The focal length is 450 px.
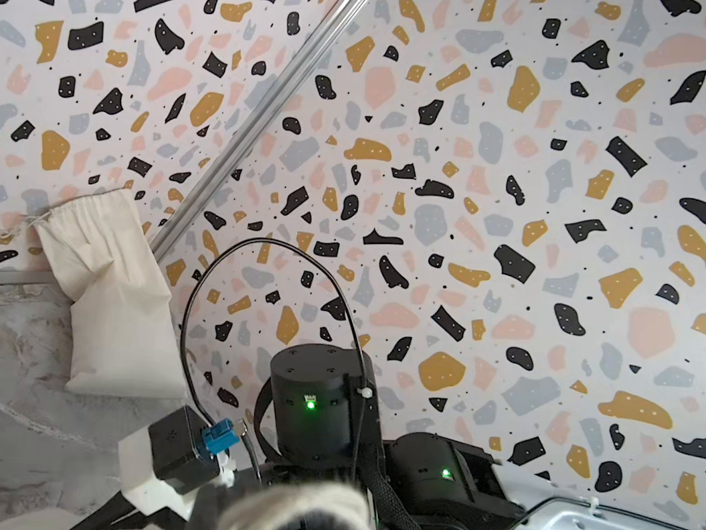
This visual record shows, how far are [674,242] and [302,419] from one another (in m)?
0.65

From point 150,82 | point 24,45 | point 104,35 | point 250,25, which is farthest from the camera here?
point 250,25

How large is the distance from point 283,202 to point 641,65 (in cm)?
53.5

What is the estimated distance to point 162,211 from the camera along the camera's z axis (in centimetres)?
77.3

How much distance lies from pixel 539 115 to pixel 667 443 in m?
0.45

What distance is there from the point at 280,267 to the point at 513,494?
0.55 m

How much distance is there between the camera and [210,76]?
62.9 centimetres

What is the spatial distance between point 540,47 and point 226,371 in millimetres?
710

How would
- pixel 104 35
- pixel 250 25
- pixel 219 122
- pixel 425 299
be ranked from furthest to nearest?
pixel 425 299, pixel 219 122, pixel 250 25, pixel 104 35

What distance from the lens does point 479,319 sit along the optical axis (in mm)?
770

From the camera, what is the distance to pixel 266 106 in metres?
0.79

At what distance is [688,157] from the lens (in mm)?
734

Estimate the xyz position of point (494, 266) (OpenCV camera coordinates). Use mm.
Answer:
(199, 1, 767)

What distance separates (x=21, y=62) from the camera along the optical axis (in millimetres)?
379

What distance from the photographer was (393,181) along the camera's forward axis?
2.575 ft

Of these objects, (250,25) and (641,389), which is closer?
(250,25)

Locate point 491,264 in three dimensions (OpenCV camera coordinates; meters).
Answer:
(0.196, -0.002, 0.767)

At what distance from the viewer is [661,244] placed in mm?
739

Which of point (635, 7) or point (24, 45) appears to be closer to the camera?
point (24, 45)

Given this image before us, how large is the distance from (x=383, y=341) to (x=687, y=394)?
1.266 ft

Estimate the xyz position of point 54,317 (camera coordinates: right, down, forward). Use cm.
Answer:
(-41.2, 7.1, 54.5)

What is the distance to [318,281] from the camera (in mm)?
804

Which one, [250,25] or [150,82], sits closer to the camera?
[150,82]
